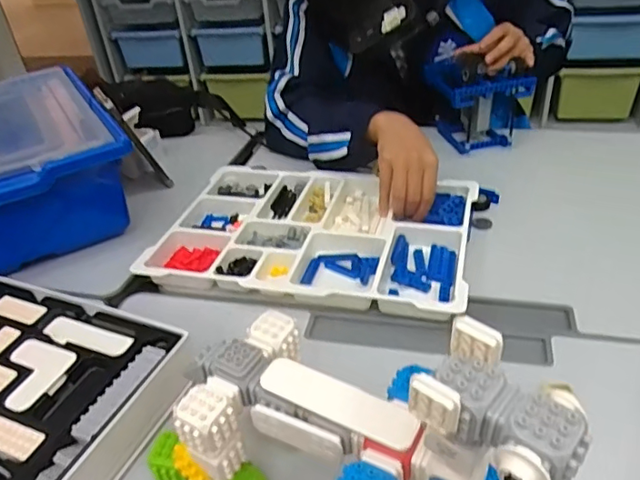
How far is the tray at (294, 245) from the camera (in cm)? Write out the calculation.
Opposite edges: (129, 266), (468, 300)
Physical span ≈ 43.5 cm
Apparent span = sqrt((468 - 129)^2 + (300 - 266)^2) = 341 px
Focal length ≈ 560 px
Distance = focal length * physical span / apparent span = 560 * 43.5 / 341 = 71.4 cm
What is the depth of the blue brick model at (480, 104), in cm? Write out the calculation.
Opposite edges: (426, 79), (536, 79)
Physical span ≈ 17.7 cm
Apparent span = 536 - 426 = 110 px
Distance = focal length * physical span / apparent span = 560 * 17.7 / 110 = 90.1 cm
